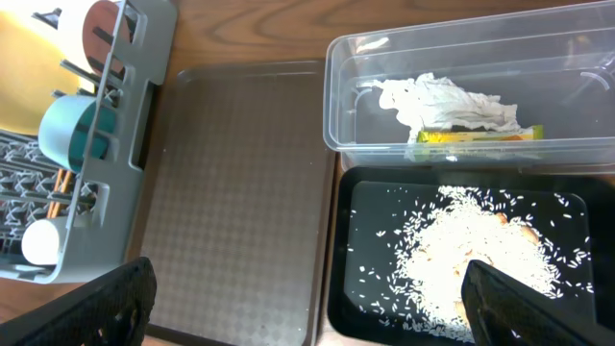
end effector advance needed to reach the black tray at pixel (588, 192) (cm) = 22
side shift to align with the black tray at pixel (588, 192) (cm; use signs: + is right) = 30
